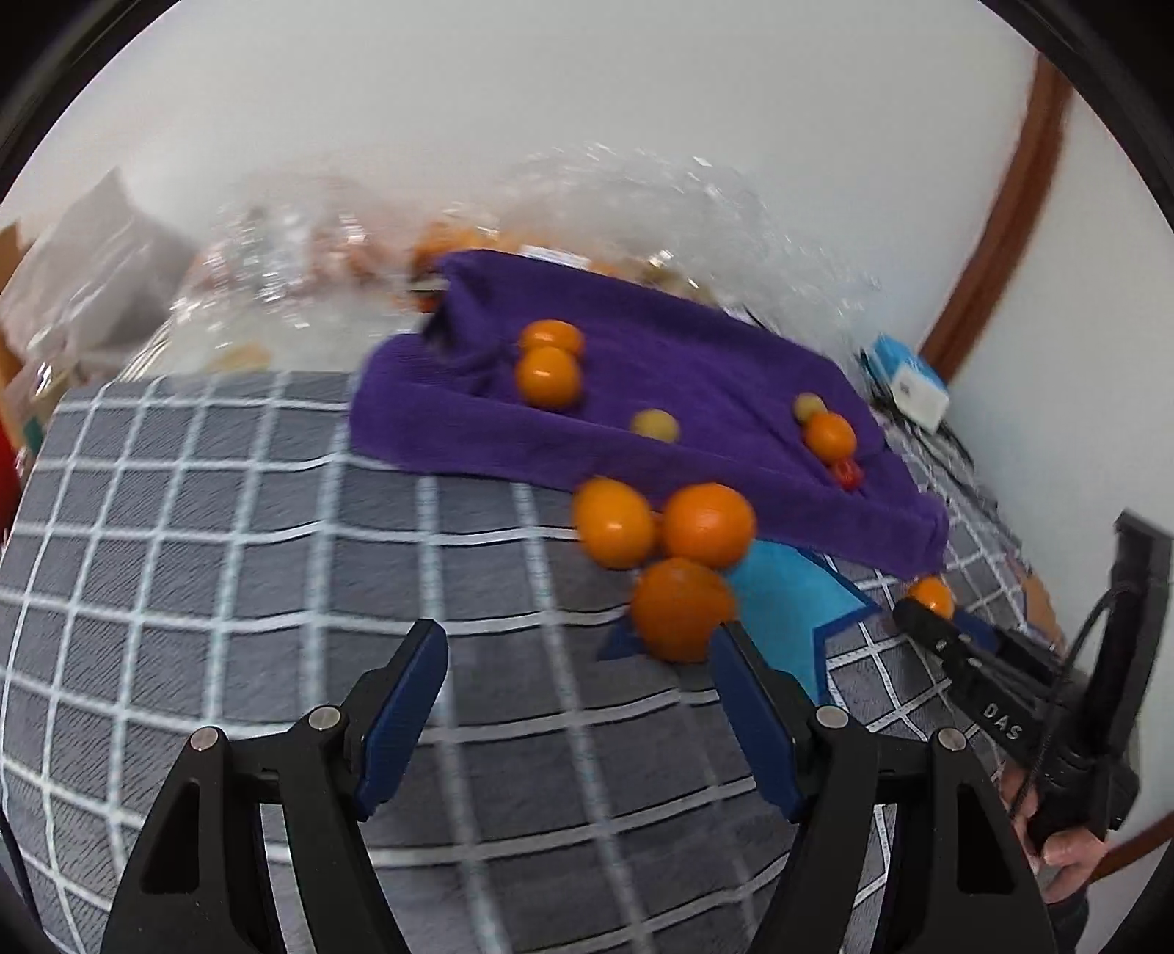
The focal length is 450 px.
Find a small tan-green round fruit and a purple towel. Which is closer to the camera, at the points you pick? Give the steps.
Small tan-green round fruit: at (654, 422), depth: about 22.2 cm
Purple towel: at (438, 402), depth: about 17.0 cm
Compare the depths: 17.0 < 22.2
Closer: purple towel
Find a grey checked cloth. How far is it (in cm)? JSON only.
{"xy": [205, 561], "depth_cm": 13.1}
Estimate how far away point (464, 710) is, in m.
0.132
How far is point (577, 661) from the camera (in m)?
0.154
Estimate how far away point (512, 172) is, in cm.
30.6
